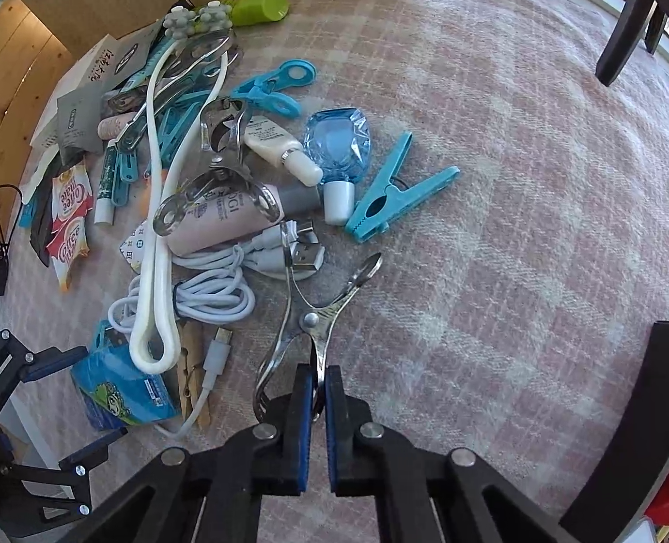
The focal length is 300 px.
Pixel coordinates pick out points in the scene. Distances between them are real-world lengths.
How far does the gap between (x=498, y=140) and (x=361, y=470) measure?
147mm

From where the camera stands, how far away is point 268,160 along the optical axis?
12.5 cm

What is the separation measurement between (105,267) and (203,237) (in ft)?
0.402

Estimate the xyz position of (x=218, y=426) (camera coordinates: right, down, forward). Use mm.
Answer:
(-64, 85, 139)

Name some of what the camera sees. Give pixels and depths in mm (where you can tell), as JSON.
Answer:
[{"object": "checked cloth", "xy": [536, 263], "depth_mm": 111}, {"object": "white usb cable", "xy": [216, 302]}, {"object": "metal clip", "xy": [313, 321], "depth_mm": 116}]

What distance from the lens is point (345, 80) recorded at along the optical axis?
0.462 feet

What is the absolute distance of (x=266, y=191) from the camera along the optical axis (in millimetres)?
116

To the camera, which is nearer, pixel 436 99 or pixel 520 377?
pixel 520 377

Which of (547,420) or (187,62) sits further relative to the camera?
(187,62)

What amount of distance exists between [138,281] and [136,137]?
99 millimetres

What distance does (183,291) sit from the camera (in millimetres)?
129

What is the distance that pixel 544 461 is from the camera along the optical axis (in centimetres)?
9.8

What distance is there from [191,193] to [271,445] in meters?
0.104

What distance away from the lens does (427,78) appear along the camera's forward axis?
13.0cm

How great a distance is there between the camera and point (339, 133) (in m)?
0.122

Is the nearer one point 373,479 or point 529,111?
point 373,479

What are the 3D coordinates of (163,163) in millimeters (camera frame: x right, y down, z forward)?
(-101, -67, 151)

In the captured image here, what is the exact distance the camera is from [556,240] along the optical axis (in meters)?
0.109
